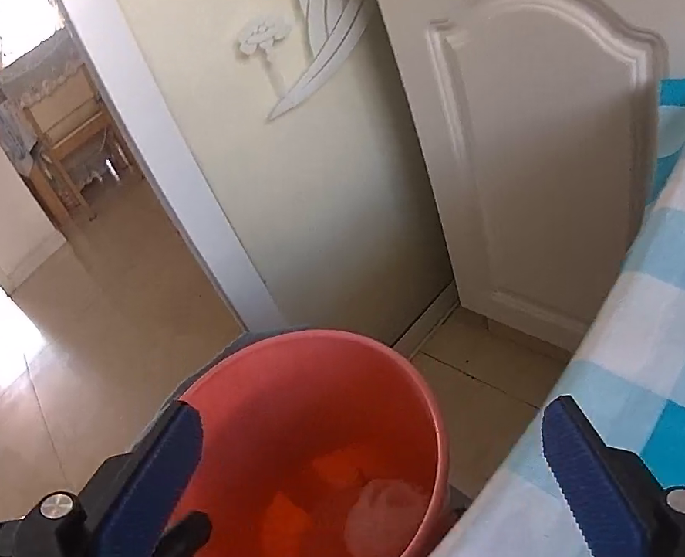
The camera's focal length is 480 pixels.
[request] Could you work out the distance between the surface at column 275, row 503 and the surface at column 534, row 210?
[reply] I get 46.1 cm.
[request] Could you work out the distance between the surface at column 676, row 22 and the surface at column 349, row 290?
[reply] I get 60.8 cm.
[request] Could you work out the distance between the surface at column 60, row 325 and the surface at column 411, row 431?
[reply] I get 166.7 cm.
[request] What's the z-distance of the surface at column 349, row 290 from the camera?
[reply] Roughly 77.5 cm from the viewpoint.
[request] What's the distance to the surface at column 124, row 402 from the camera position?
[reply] I'd say 116.0 cm.
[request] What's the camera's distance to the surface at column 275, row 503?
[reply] Estimated at 43.3 cm.
